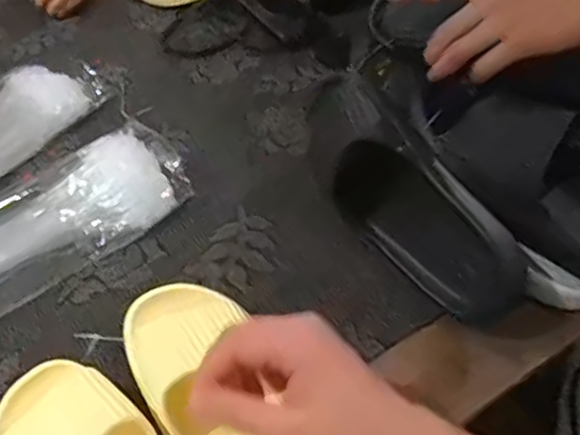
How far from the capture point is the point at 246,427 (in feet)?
1.17

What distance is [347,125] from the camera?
55.9cm

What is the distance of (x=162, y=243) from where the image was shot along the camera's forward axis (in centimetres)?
58.9

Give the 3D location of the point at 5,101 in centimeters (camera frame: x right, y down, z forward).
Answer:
(-33.4, -13.7, 69.2)

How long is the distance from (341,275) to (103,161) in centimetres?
25.3

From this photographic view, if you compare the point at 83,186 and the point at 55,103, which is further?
the point at 55,103

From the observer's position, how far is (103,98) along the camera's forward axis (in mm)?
734

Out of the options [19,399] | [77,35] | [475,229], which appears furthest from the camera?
[77,35]

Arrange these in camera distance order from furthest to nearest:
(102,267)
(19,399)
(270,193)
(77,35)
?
(77,35) > (270,193) > (102,267) > (19,399)

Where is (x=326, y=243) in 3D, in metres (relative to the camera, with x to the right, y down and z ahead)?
(0.031, 0.023, 0.573)

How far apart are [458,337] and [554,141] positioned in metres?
0.19

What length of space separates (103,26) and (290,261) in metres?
0.53

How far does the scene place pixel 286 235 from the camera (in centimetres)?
59.4

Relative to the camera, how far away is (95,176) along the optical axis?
58.8 cm

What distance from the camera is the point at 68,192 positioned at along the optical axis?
0.58m

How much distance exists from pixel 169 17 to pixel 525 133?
56.9cm

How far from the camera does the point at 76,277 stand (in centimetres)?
55.7

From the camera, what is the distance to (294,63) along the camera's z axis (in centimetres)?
80.5

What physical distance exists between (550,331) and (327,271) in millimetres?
184

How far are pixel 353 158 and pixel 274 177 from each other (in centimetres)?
14.3

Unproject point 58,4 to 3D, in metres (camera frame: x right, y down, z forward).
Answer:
(-0.341, -0.313, 0.867)

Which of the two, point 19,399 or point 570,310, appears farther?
point 570,310

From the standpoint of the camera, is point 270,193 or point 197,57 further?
point 197,57
